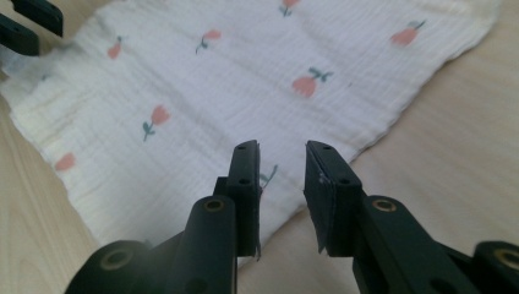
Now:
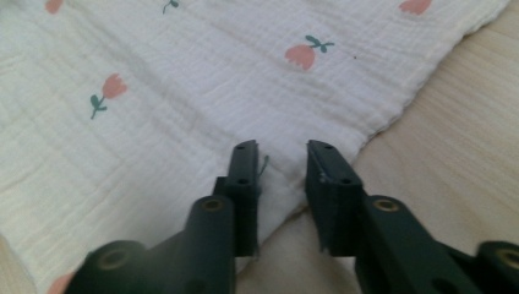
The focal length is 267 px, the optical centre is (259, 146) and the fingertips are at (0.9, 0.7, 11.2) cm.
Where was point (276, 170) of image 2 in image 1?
[282, 177]
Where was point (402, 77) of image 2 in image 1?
[388, 100]
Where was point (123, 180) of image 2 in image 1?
[168, 187]
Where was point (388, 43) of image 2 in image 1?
[379, 71]
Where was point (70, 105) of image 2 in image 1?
[128, 131]
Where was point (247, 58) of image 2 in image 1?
[262, 88]
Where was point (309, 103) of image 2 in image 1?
[310, 124]
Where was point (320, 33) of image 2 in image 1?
[321, 65]
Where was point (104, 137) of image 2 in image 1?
[154, 155]
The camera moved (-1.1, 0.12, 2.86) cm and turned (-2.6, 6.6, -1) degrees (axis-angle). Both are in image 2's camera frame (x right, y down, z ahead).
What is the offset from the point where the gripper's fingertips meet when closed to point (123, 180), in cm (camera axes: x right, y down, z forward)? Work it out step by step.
In image 1: (168, 187)
Lens distortion: small
Without the rotation = (168, 187) rotated by (2.6, -6.6, 1) degrees = (132, 174)
Disparity in x = 132 - 123 = 9 px, too small to triangulate
Depth: about 10.7 cm
Right of the camera = (x - centre x) * depth / focal length = (123 - 259) * 10.7 / 267 = -5.5 cm
Down from the camera = (y - centre y) * depth / focal length = (180 - 146) * 10.7 / 267 = 1.4 cm
Offset = (right, down, depth) - fingertips = (-5.5, 1.4, 10.7) - (0.9, 0.7, 11.2) = (-6.4, 0.7, -0.5) cm
Between the fingers? no
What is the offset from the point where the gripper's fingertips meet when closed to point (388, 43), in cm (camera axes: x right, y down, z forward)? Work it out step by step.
In image 1: (379, 71)
Lens distortion: small
Without the rotation = (379, 71) rotated by (2.6, -6.6, 1) degrees = (346, 63)
Disparity in x = 346 - 388 = -42 px
Pixels from centre = 346 - 259 = 87 px
Depth = (focal length * move right - pixels from centre * move ahead) / disparity = (267 * (-1.1) - 87 * 2.86) / (-42) = (-293.7 - 248.82) / (-42) = -542.52 / (-42) = 12.9 cm
Right of the camera = (x - centre x) * depth / focal length = (388 - 259) * 12.9 / 267 = 6.2 cm
Down from the camera = (y - centre y) * depth / focal length = (43 - 146) * 12.9 / 267 = -5.0 cm
Offset = (right, down, depth) - fingertips = (6.2, -5.0, 12.9) - (0.9, 0.7, 11.2) = (5.3, -5.7, 1.7) cm
Between the fingers? no
